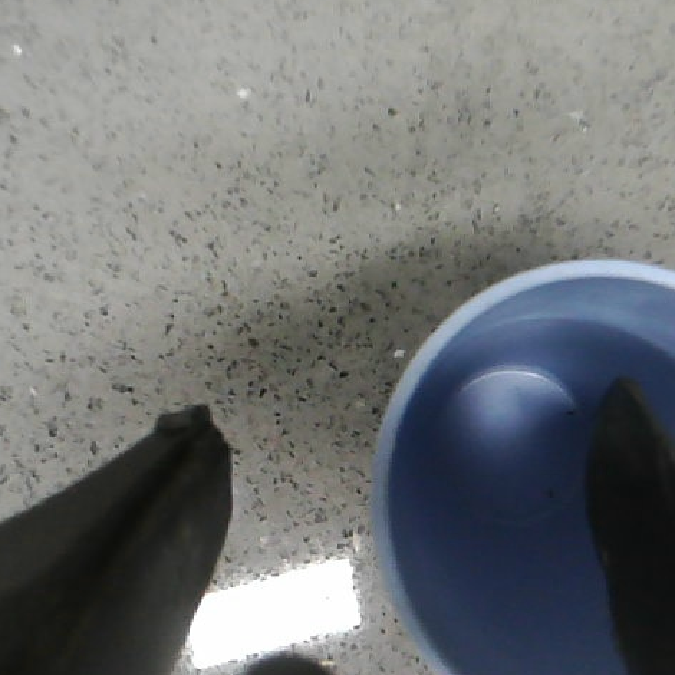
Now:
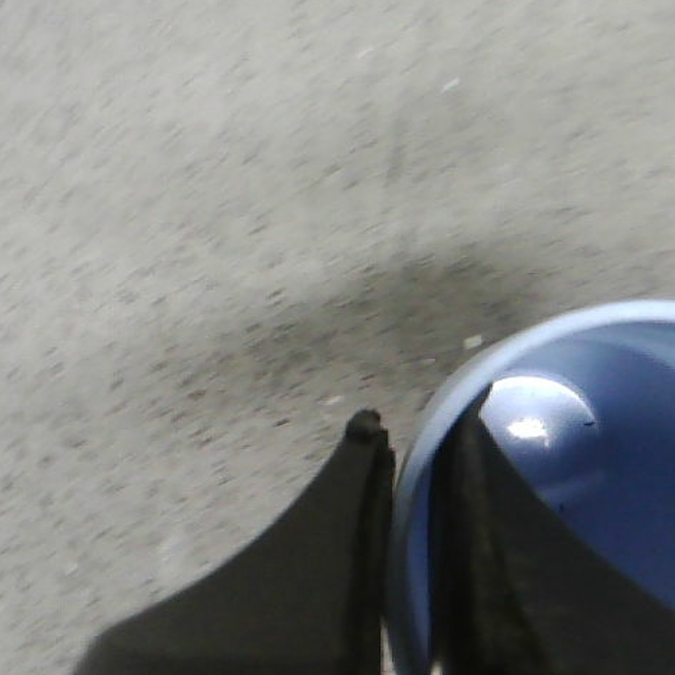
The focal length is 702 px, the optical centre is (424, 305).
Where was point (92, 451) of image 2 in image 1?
[147, 397]
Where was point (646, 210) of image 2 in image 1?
out of view
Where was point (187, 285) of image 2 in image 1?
[249, 227]
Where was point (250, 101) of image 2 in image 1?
[319, 35]
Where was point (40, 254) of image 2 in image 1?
[96, 190]
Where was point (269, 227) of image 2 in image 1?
[335, 169]
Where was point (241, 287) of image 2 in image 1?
[306, 232]
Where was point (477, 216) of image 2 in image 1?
[556, 163]
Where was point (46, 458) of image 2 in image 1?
[98, 403]
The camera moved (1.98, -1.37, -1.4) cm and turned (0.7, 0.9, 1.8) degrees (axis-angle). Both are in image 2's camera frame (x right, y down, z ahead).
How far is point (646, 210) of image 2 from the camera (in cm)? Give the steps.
Same point in image 1: out of view, so can't triangulate
Depth by eye ≈ 25.2 cm
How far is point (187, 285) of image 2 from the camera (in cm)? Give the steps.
Same point in image 1: (249, 227)
Lens distortion: small
Corrected for the turn = (249, 227) rotated by (-0.7, -0.9, -1.8) degrees = (235, 241)
Disparity in x = 235 − 187 = 48 px
Pixels from centre = 235 − 424 = -189 px
Depth = (focal length × move right − pixels from centre × move ahead) ÷ disparity = (702 × 1.98 − (-189) × (-1.4)) ÷ 48 = (1389.96 − 264.6) ÷ 48 = 1125.36 ÷ 48 = 23.4 cm
